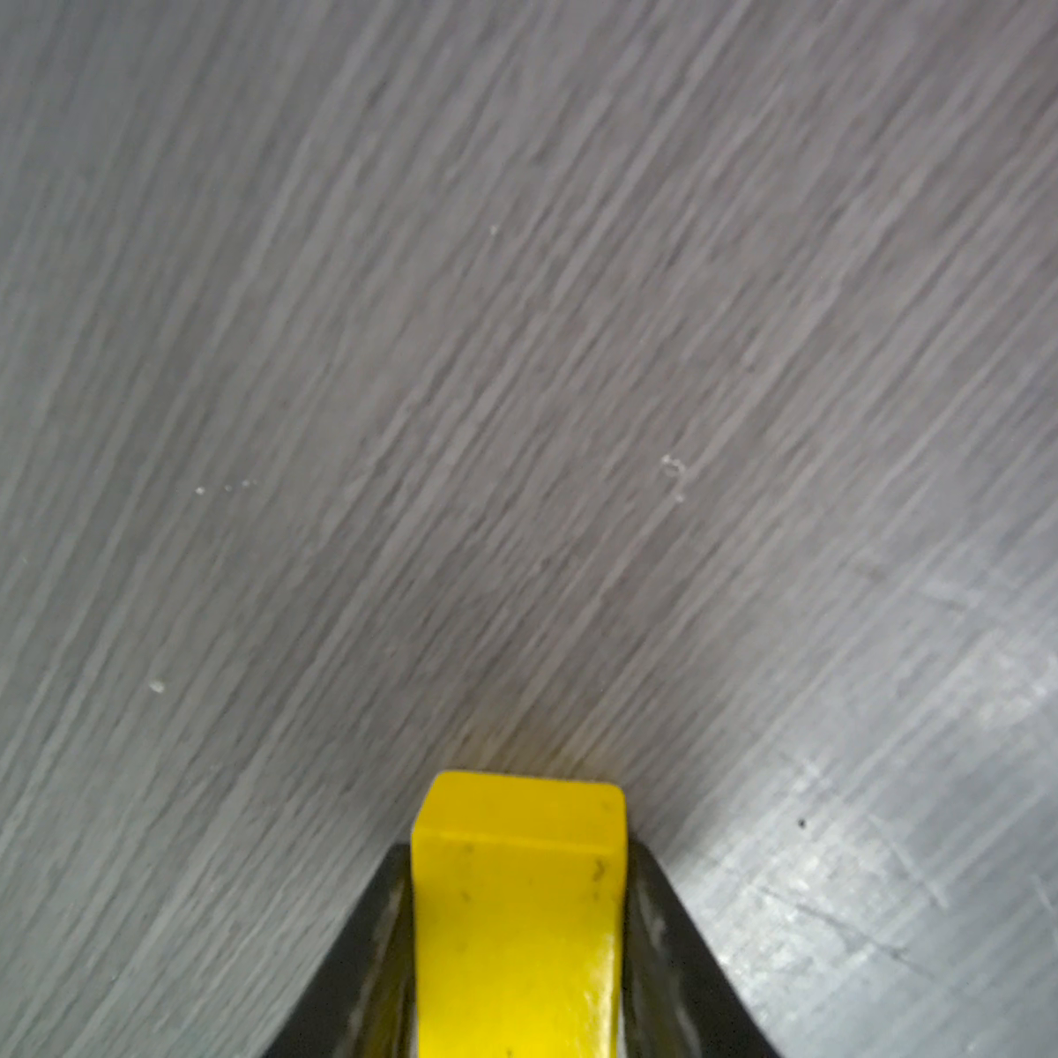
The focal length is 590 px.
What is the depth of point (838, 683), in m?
0.087
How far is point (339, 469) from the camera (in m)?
0.093
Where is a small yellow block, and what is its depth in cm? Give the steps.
Pixel: (519, 846)
Endpoints: (414, 914), (622, 914)
Span in pixels = 622 - 414 = 208 px
Real span ≈ 2.9 cm
Distance = focal length × real span / span in pixels = 590 × 2.9 / 208 = 8.2 cm
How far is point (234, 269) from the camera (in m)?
0.091
